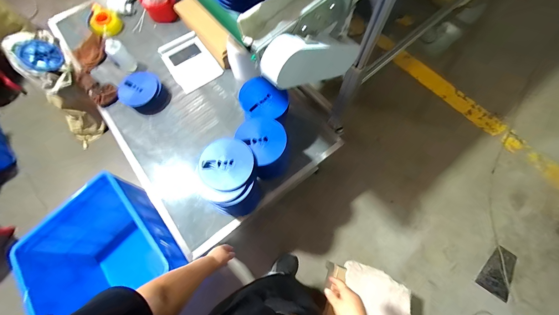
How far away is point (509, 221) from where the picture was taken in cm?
133.2

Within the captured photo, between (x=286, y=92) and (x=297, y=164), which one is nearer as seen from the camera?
(x=286, y=92)

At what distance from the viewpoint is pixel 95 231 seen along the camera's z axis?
122.7 cm

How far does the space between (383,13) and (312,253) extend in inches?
45.38

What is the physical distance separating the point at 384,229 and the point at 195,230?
1.00m

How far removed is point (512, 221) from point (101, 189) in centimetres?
216.6

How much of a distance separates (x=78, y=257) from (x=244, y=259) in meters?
0.86

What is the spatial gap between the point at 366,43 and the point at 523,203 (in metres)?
1.40

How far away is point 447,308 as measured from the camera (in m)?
1.23

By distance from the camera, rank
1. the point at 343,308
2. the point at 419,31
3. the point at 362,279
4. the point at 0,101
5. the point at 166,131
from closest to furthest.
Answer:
1. the point at 343,308
2. the point at 362,279
3. the point at 166,131
4. the point at 419,31
5. the point at 0,101

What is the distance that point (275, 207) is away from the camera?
51.34 inches

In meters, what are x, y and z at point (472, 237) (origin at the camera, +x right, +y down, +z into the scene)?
(1.048, 0.433, 1.281)

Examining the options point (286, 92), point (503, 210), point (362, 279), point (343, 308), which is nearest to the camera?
point (343, 308)

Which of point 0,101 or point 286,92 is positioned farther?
point 0,101

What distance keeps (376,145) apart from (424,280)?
30.90 inches

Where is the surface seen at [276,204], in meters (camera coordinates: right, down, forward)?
(-0.019, 0.261, 1.303)

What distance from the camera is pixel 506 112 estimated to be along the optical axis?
60.51 inches

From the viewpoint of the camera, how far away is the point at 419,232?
1.31 meters

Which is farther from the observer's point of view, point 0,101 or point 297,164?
point 0,101

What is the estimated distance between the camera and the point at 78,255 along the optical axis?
4.025 ft

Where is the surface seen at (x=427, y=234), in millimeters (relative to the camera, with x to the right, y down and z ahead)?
(820, 426, 1304)

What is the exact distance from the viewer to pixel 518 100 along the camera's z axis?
152.2 cm

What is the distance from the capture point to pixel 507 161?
1.45 meters
